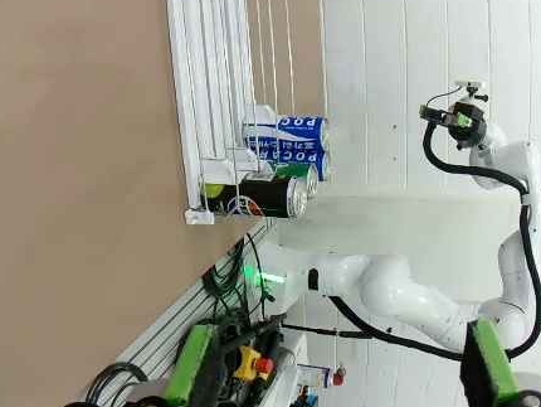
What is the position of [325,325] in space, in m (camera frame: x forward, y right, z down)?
(2.359, 0.290, 0.651)

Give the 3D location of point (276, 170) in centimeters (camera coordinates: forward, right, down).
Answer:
(64.7, 0.8, -4.6)

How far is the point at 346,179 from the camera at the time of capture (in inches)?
86.61

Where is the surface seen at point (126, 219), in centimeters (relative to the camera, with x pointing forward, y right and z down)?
(48.8, -15.9, 1.9)

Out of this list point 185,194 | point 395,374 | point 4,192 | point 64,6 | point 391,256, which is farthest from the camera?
point 395,374

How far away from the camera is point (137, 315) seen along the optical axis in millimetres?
513

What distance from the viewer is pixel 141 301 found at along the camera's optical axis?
0.52 m

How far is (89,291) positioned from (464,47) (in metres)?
1.86

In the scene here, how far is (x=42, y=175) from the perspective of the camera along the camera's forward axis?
14.59 inches

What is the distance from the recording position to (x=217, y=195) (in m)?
0.59

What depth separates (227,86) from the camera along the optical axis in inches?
26.19

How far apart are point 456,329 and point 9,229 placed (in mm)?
918

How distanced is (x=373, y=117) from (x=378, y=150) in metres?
0.16

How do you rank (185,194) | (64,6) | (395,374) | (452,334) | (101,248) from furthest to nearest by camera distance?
1. (395,374)
2. (452,334)
3. (185,194)
4. (101,248)
5. (64,6)

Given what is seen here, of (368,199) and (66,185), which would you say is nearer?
(66,185)

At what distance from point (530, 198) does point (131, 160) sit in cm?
82.1

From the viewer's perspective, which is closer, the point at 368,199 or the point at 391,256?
the point at 391,256

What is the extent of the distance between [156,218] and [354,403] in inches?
95.03

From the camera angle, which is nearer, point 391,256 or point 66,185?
point 66,185

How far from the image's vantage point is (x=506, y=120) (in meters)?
1.79

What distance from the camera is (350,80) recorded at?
2.05 metres

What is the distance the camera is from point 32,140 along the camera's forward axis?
1.164 feet

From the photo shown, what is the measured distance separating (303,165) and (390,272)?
488 millimetres
